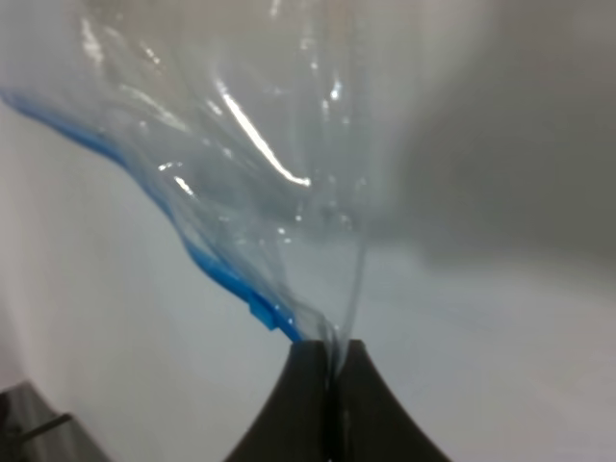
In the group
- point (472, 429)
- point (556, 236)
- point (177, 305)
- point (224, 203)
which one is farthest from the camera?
point (177, 305)

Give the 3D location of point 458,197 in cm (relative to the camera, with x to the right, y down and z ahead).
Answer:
(3.4, -0.8, 13.0)

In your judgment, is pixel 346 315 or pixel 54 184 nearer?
pixel 346 315

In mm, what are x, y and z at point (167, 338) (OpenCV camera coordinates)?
(-63, 47, 265)

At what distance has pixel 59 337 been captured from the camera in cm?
39.1

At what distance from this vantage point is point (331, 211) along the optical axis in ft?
0.532

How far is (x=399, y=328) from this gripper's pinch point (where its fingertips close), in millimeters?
41

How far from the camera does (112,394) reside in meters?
0.342

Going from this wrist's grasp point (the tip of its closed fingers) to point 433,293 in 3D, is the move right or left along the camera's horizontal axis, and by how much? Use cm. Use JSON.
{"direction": "right", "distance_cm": 2.7}

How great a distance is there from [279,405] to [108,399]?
0.292 metres

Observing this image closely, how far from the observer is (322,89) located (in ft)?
0.498

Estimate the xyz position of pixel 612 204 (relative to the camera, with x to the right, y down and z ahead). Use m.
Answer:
(0.056, -0.006, 0.107)

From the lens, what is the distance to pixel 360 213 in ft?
0.505

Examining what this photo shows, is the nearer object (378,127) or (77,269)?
(378,127)

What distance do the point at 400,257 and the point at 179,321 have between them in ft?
0.440

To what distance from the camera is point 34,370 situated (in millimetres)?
466

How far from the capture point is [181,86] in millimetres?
201

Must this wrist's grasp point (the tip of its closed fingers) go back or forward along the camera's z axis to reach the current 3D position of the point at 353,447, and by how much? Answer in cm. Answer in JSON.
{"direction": "back", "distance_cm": 3.9}

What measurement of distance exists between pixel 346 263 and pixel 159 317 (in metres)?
0.133

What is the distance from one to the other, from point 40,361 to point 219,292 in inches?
11.39

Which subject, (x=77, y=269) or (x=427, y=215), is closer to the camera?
(x=427, y=215)

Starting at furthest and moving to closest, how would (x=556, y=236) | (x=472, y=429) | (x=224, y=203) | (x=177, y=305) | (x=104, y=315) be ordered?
(x=104, y=315), (x=177, y=305), (x=224, y=203), (x=472, y=429), (x=556, y=236)

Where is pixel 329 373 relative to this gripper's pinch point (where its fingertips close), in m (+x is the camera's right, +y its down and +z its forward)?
(0.000, -0.006, -0.019)

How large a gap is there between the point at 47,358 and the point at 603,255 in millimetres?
409

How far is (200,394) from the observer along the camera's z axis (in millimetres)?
255

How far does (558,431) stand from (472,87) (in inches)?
3.01

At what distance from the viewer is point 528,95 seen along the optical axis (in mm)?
112
